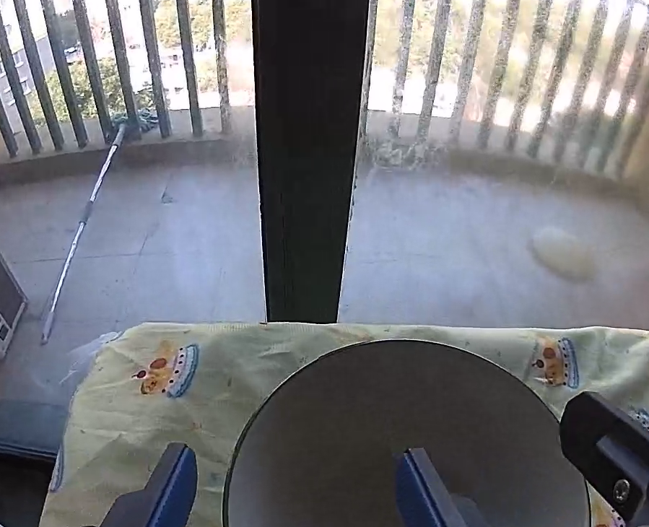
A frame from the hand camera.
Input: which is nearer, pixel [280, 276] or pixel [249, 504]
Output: pixel [249, 504]
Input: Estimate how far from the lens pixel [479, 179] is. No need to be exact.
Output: 0.43 meters
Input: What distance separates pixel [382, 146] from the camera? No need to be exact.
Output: 0.40 meters
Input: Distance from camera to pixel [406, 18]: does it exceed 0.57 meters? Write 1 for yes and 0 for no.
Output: 0
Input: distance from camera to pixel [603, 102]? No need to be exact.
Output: 0.36 meters
